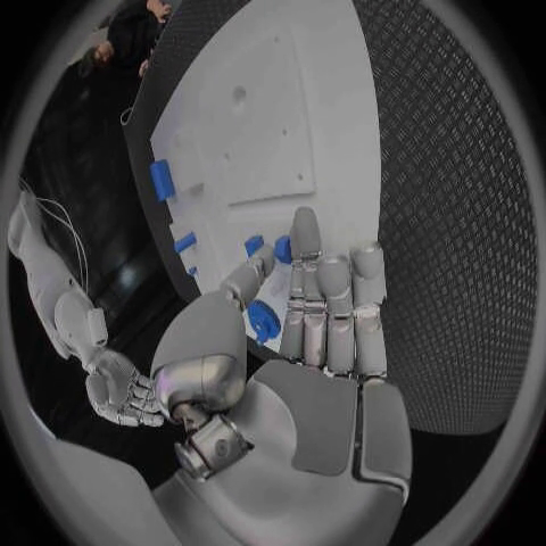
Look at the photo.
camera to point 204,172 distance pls 170 mm
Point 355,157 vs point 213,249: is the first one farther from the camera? Nope
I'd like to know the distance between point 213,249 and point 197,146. 124 mm
